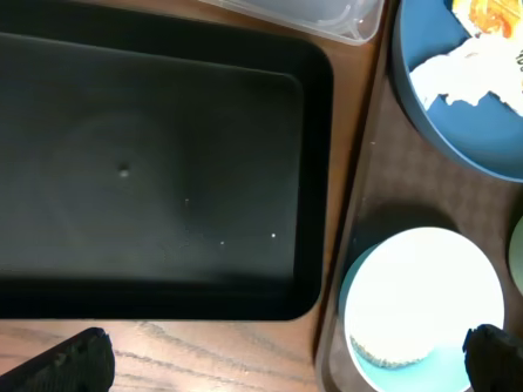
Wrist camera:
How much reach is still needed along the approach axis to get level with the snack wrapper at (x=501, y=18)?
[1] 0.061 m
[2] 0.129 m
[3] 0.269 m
[3]
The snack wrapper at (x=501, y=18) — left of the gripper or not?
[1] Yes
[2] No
[2]
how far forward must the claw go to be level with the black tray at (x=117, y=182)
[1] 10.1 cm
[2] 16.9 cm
[2]
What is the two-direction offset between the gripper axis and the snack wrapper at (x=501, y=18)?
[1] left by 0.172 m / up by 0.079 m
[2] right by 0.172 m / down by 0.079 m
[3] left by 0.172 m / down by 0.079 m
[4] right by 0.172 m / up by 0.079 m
[4]
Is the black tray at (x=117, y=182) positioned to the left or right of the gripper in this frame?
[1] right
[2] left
[2]
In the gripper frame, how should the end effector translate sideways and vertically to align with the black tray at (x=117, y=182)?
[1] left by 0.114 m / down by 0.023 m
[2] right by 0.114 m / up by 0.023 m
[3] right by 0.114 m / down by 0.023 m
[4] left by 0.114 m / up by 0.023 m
[1]
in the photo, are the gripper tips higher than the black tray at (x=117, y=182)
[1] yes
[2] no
[2]
